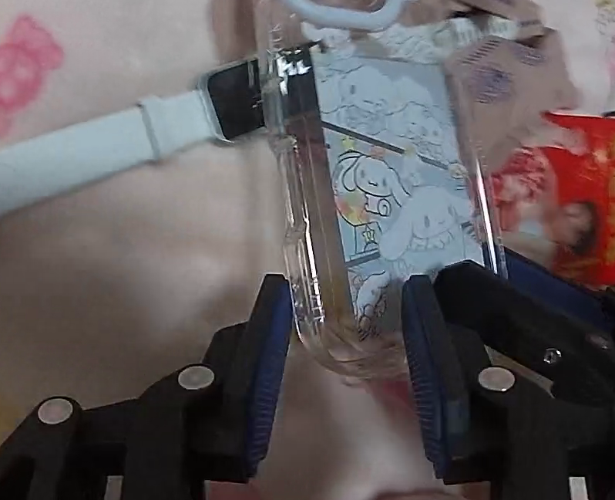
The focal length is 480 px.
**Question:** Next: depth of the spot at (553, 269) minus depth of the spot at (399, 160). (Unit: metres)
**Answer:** 0.067

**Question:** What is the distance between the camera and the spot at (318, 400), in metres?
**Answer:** 0.153

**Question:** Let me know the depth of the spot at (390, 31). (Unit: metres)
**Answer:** 0.136

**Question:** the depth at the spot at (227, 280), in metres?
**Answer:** 0.141

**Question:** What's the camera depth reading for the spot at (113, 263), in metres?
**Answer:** 0.122

